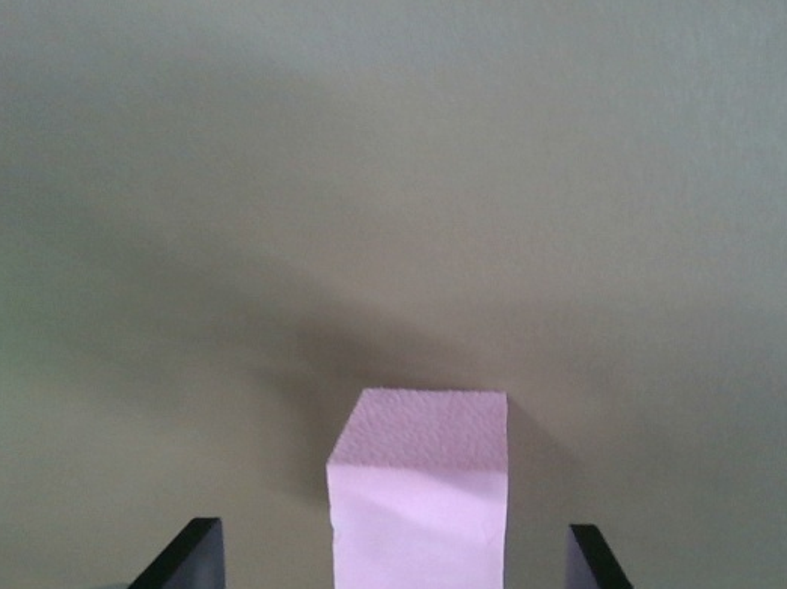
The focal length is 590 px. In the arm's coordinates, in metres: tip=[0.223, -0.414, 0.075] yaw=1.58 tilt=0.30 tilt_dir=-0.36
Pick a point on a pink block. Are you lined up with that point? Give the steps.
Pink block: pixel (421, 523)
Spot straight below the gripper: (408, 500)
Error right in the picture ≈ 0.004 m
Error up in the picture ≈ -0.008 m
Picture right, in the arm's axes = (cos(yaw), sin(yaw)) = (cos(1.58), sin(1.58)) = (-0.009, 1.000)
Picture up, in the arm's axes = (-sin(yaw), cos(yaw)) = (-1.000, -0.009)
Move = error right × picture right + error up × picture up = 0.004 × (-0.009, 1.000) + (-0.008) × (-1.000, -0.009) = (0.008, 0.004) m
New position = tip + move = (0.223, -0.414) + (0.008, 0.004) = (0.231, -0.410) m
Length of the move = √(0.008² + 0.004²) = 0.009 m
Lined up (within 0.02 m)? 0.009 < 0.02, so yes
